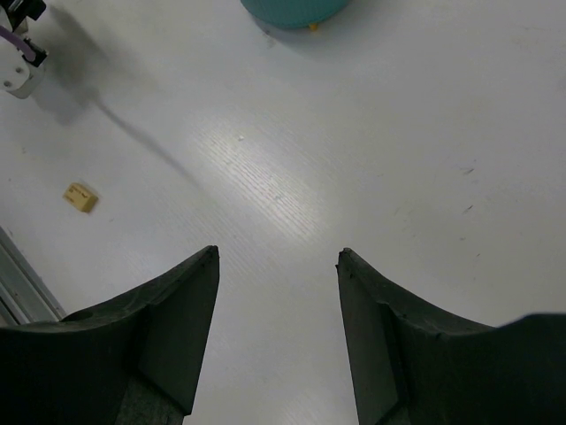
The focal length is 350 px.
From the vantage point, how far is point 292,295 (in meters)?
0.341

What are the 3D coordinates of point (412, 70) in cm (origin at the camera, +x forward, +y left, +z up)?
(35.6, -12.6, 14.4)

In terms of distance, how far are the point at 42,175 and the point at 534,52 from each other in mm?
561

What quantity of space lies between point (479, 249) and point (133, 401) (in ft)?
1.049

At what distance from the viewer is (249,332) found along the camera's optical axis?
34.3 centimetres

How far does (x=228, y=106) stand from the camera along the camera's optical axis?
38.9 centimetres

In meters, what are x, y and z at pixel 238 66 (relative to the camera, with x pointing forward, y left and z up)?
(0.395, 0.060, 0.163)

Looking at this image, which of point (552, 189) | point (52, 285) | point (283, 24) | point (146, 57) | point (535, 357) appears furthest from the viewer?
point (146, 57)

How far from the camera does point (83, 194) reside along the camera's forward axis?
39.5 cm

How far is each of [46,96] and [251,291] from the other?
368mm

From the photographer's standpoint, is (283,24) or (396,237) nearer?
(396,237)

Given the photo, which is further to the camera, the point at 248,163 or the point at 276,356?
the point at 248,163

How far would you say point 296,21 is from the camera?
36.0 centimetres

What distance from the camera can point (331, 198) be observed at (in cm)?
35.0

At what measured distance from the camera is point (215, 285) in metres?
0.143

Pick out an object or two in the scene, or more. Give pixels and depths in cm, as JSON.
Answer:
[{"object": "tan block", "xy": [80, 197], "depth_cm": 39.4}]

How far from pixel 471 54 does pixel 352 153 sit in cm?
15.6

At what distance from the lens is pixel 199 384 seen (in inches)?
13.54
